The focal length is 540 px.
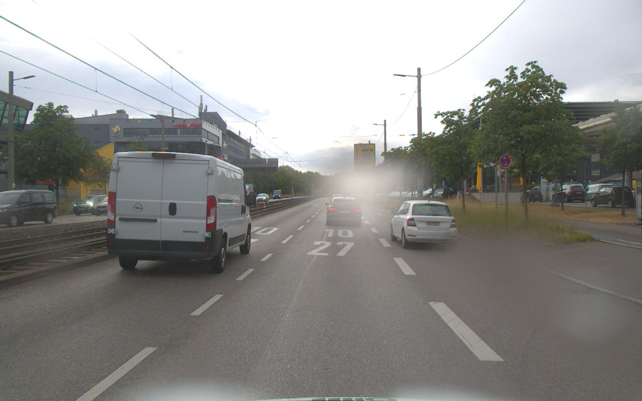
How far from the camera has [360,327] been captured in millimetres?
6577

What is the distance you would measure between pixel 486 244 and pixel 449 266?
5549 millimetres

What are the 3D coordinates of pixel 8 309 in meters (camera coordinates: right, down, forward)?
(-4.15, 1.40, 7.06)

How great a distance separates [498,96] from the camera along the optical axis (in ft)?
59.5

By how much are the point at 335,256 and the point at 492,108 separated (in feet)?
27.2

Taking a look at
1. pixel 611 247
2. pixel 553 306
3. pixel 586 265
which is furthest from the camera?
pixel 611 247

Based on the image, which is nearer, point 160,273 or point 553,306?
point 553,306

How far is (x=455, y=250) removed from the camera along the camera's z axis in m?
16.3

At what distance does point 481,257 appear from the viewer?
48.7ft

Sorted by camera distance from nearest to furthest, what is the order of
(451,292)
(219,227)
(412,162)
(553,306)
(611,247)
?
(553,306), (451,292), (219,227), (611,247), (412,162)

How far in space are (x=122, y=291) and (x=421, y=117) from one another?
1488 inches

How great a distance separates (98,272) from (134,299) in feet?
9.44

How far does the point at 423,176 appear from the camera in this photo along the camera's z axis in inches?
1522

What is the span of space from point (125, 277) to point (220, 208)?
2.11 metres

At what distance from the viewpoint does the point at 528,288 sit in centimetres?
988

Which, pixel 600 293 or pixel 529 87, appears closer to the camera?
pixel 600 293

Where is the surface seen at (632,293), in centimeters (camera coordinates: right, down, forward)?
(523, 156, 920)

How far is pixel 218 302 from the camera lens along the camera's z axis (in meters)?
7.97

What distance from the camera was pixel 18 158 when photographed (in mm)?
49918

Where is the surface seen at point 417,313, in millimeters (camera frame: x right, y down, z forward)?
(1284, 1552, 7570)

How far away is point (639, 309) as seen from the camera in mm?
8115

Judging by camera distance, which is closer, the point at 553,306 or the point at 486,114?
the point at 553,306

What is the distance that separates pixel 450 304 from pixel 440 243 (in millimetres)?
7920
